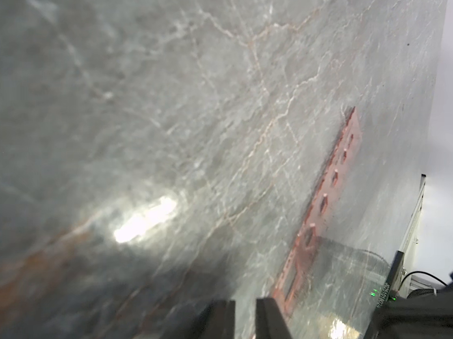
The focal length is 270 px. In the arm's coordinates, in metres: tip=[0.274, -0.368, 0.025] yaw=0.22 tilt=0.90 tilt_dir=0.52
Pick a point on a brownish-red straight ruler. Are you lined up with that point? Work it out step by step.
Brownish-red straight ruler: pixel (316, 223)
Going straight down, the gripper lands at: (226, 305)
Offset right in the image ≈ 0.071 m
Offset up in the image ≈ 0.003 m
Image right, in the arm's axes = (cos(yaw), sin(yaw)) = (cos(0.22), sin(0.22)) = (0.976, 0.218)
Image up, in the arm's axes = (-sin(yaw), cos(yaw)) = (-0.218, 0.976)
Move = offset right * image right + offset up * image up = 0.071 * (0.976, 0.218) + 0.003 * (-0.218, 0.976) = (0.069, 0.018) m
Target = tip + move = (0.274, -0.368) + (0.069, 0.018) = (0.343, -0.350) m
Length of the move = sqrt(0.069^2 + 0.018^2) = 0.071 m
Lined up (within 0.02 m)? 0.071 >= 0.02, so no
